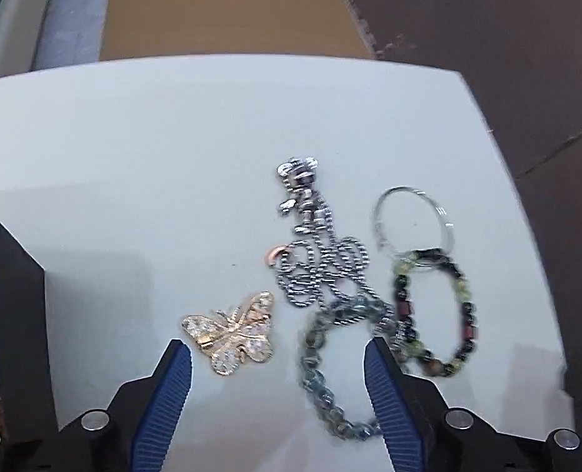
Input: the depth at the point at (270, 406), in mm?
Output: 160 millimeters
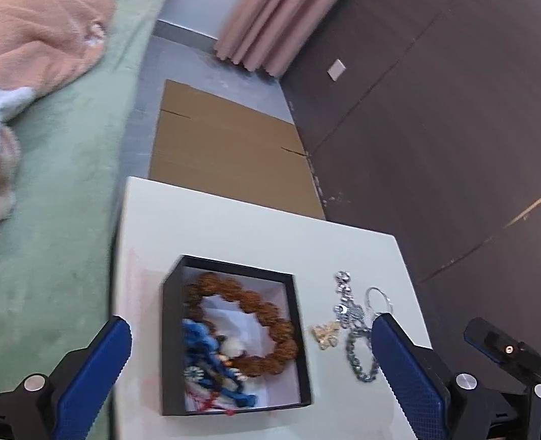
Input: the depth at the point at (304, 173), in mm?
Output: 1343 millimeters
